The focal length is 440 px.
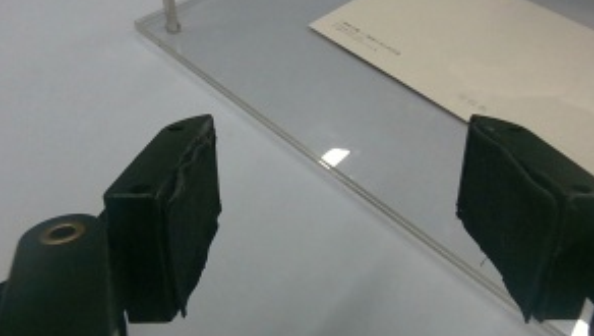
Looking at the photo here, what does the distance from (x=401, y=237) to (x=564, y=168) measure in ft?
0.304

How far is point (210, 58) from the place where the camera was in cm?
23.1

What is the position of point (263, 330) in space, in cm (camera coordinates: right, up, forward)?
(-1.1, -5.3, 14.3)

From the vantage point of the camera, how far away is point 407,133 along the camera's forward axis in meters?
0.202

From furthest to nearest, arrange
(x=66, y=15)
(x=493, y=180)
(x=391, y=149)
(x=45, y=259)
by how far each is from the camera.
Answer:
(x=66, y=15) → (x=391, y=149) → (x=493, y=180) → (x=45, y=259)

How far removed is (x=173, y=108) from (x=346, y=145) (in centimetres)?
8.1

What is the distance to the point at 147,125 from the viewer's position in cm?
19.9

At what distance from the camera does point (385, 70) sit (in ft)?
0.755

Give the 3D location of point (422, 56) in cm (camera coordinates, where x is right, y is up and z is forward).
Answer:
(6.9, 6.2, 24.1)

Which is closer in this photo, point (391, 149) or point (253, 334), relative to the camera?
point (253, 334)

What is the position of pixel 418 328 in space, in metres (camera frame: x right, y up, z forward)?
(0.040, -0.053, 0.145)

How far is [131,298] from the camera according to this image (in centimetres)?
7.8

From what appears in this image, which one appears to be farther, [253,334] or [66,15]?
[66,15]

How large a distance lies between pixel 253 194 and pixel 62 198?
0.073 m

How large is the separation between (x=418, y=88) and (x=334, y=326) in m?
0.130

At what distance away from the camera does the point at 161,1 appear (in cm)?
26.4

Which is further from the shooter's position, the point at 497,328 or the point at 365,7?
the point at 365,7

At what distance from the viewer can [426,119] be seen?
20.9 cm

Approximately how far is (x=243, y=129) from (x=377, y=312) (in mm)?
98

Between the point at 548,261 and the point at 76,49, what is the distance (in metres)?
0.235

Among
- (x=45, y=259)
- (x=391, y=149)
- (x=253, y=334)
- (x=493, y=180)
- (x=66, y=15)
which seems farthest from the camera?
(x=66, y=15)

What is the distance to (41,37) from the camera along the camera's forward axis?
0.237 m

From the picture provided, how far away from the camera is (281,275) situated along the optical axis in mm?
155
